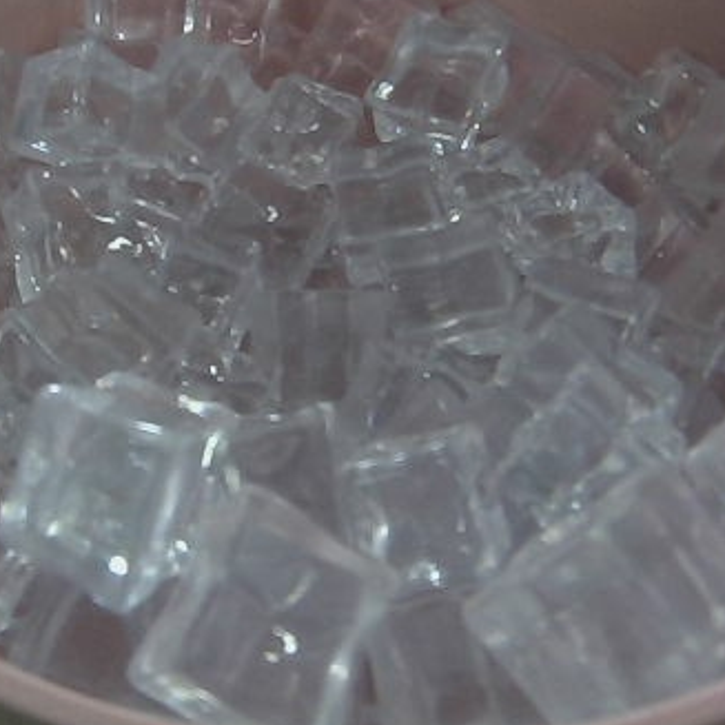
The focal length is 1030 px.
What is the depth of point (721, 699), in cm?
9.9
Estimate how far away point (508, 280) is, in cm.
20.2
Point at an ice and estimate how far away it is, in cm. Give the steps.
Pixel: (249, 650)
Edge pixels: (179, 581), (353, 670)
Span in the image = sqrt((353 - 179)**2 + (670 - 581)**2) = 195 px
True span ~ 2.5 cm
Depth = focal length * true span / span in the image = 1030 * 2.5 / 195 = 13.2 cm
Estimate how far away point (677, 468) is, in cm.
14.1
